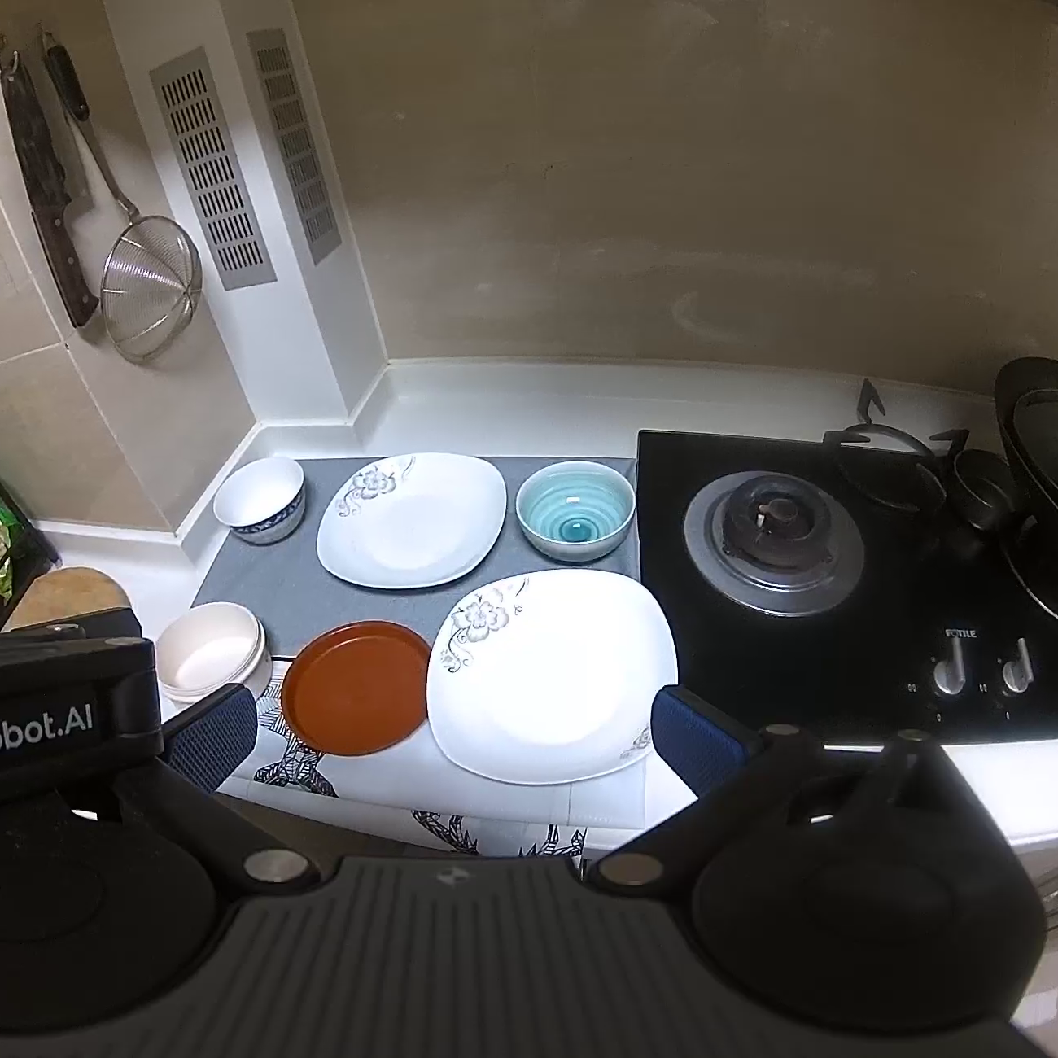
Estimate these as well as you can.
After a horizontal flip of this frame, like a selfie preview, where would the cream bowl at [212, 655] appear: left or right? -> right
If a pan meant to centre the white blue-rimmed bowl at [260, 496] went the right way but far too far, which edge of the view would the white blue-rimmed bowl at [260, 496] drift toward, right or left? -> right
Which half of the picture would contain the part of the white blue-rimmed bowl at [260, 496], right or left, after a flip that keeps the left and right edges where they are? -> left
